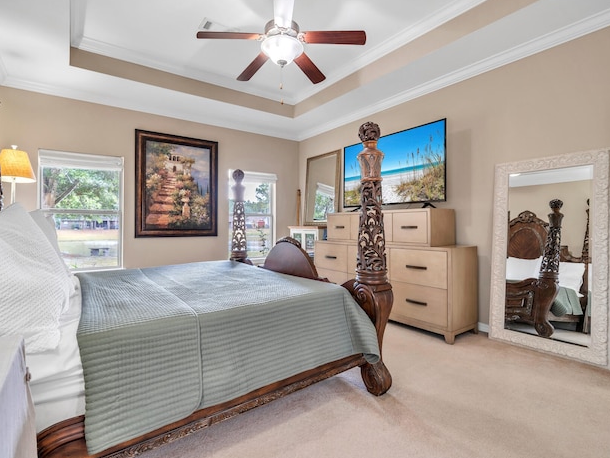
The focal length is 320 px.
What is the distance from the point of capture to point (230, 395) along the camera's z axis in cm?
137

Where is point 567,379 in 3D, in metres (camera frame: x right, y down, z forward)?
(1.78, 1.02, 2.16)

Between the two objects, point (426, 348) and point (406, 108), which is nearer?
point (426, 348)

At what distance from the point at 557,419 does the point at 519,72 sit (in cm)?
277

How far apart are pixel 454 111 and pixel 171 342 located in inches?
135

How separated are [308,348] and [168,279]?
3.98ft

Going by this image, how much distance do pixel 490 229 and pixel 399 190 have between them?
1.09 metres

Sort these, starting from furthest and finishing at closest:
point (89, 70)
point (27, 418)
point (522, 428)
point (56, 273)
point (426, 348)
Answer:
point (89, 70), point (426, 348), point (522, 428), point (56, 273), point (27, 418)

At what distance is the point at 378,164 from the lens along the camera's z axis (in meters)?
2.03

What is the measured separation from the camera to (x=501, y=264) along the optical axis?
292cm

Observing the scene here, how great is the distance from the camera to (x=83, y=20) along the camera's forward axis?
2908mm

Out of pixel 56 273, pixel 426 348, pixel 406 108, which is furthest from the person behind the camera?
pixel 406 108

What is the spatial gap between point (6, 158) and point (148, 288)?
7.20ft

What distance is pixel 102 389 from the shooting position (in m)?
1.10

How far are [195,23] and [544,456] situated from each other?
3.94m

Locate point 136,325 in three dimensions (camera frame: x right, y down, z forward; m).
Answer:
(-0.66, 0.38, 1.23)

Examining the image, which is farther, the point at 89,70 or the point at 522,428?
the point at 89,70

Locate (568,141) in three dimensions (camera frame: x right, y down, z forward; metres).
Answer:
(2.14, -0.71, 2.62)

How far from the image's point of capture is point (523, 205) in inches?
110

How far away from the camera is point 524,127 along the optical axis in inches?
113

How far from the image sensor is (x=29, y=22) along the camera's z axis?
2.52m

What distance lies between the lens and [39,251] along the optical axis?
1312 millimetres
